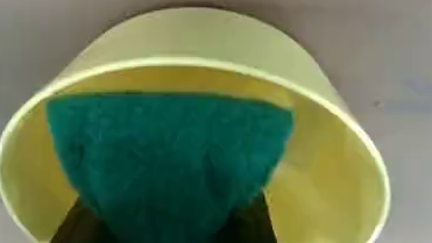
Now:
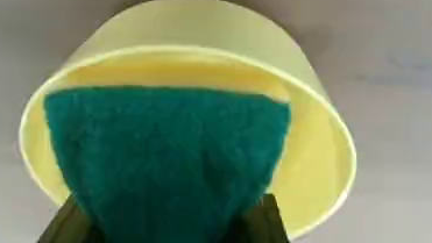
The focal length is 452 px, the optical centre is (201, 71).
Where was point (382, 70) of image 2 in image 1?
[402, 92]
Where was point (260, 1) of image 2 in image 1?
[271, 14]
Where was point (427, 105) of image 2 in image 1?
out of view
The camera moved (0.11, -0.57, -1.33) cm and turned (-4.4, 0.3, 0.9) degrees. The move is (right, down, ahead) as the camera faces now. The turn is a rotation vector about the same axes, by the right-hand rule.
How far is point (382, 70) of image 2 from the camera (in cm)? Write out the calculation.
Same point in image 1: (402, 92)
Lens distortion: small
Corrected for the turn = (402, 92) rotated by (4.4, -0.3, -0.9) degrees = (399, 54)
Disparity in x = 399 − 382 = 17 px
Pixels from centre = 399 − 201 = 198 px
Depth = (focal length × move right − pixels from centre × move ahead) ÷ disparity = (452 × 0.11 − 198 × (-1.33)) ÷ 17 = (49.72 − (-263.34)) ÷ 17 = 313.06 ÷ 17 = 18.4 cm
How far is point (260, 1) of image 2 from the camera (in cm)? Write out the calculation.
Same point in image 1: (271, 14)
Lens distortion: small
Corrected for the turn = (271, 14) rotated by (4.4, -0.3, -0.9) degrees = (268, -23)
Disparity in y = -23 − 1 = -24 px
Pixels from centre = -23 − 71 = -94 px
Depth = (focal length × move down − pixels from centre × move ahead) ÷ disparity = (452 × (-0.57) − (-94) × (-1.33)) ÷ (-24) = (-257.64 − 125.02) ÷ (-24) = -382.66 ÷ (-24) = 15.9 cm
